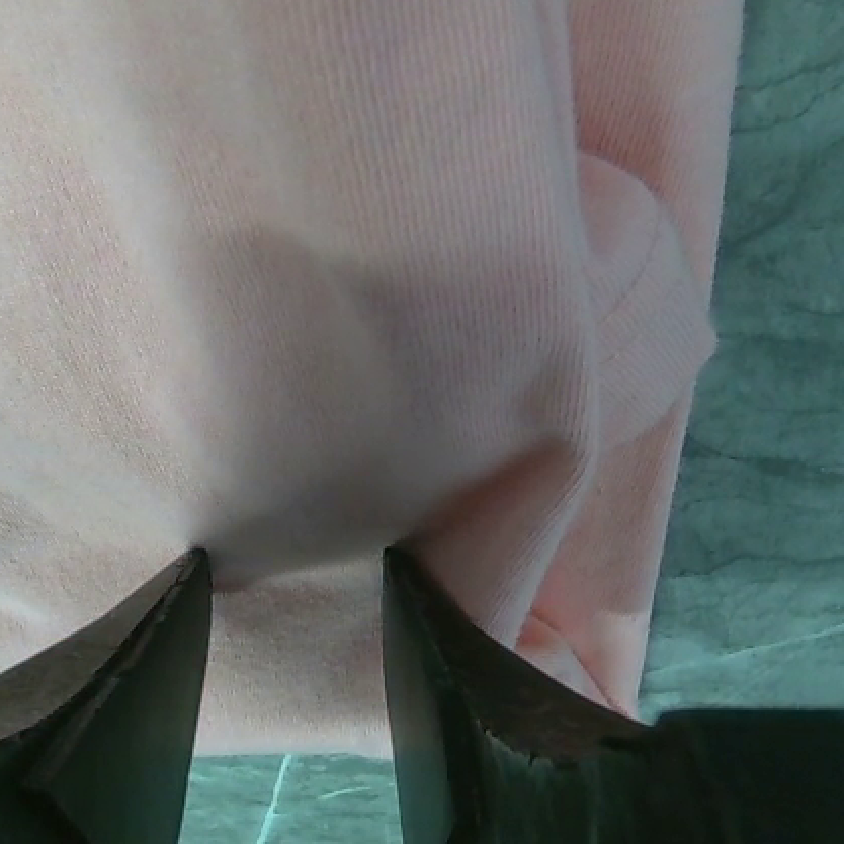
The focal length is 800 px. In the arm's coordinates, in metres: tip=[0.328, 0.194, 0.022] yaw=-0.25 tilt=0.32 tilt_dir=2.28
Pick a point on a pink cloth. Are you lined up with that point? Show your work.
Pink cloth: at (59, 288)
Spot straight below the gripper: (293, 570)
Gap right in the picture ≈ -0.034 m
Gap up in the picture ≈ 0.054 m
Picture right, in the arm's axes = (cos(yaw), sin(yaw)) = (cos(-0.25), sin(-0.25)) = (0.969, -0.247)
Picture up, in the arm's axes = (-sin(yaw), cos(yaw)) = (0.247, 0.969)
Move = gap right × picture right + gap up × picture up = -0.034 × (0.969, -0.247) + 0.054 × (0.247, 0.969) = (-0.020, 0.061) m
Target = tip + move = (0.328, 0.194) + (-0.020, 0.061) = (0.308, 0.255) m
Length of the move = √((-0.020)² + 0.061²) = 0.064 m
Lined up (within 0.02 m)? 0.064 ≥ 0.02, so no
